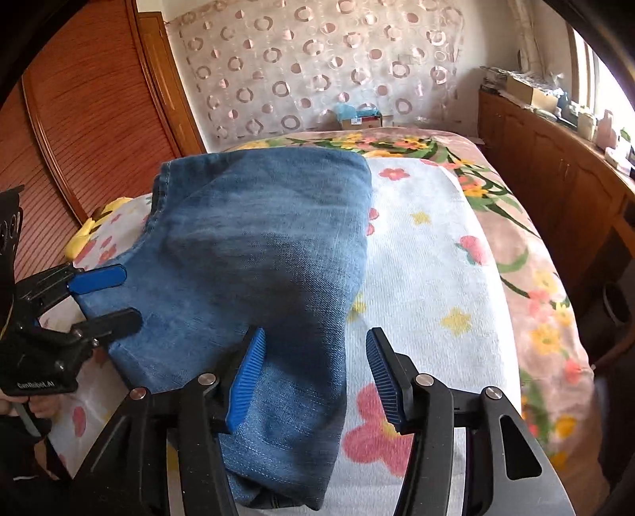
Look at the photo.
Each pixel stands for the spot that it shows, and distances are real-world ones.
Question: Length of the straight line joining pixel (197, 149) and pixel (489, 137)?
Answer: 7.9 feet.

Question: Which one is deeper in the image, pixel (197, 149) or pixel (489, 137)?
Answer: Pixel (197, 149).

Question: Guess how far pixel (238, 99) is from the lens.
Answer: 5.2 feet.

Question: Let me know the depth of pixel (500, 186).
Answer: 2.4 feet.

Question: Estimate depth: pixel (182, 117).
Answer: 5.1 feet.

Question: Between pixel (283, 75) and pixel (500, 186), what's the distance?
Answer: 5.4 feet.

